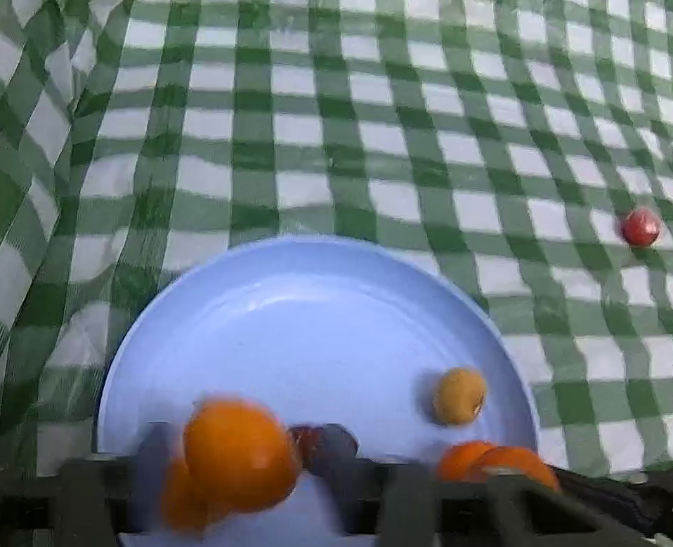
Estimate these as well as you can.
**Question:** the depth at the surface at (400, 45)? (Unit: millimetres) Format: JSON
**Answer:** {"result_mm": 439}

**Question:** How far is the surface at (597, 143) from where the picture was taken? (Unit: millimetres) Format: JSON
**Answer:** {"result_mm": 434}

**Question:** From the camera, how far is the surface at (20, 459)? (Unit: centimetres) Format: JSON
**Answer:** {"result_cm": 18.8}

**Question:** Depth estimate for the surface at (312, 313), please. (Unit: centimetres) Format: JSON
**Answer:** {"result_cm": 26.0}

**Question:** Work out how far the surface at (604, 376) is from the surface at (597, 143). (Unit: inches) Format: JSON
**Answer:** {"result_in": 9.6}

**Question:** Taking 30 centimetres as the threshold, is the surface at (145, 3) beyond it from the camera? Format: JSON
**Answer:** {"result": true}

